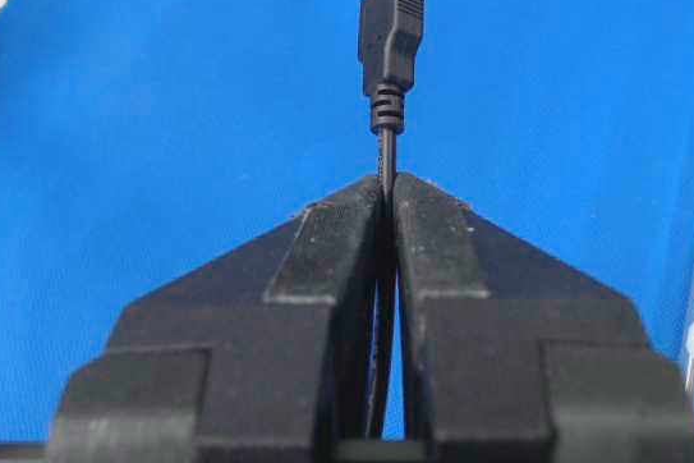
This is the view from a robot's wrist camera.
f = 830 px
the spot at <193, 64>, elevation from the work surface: 0.0 cm
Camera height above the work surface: 26.4 cm
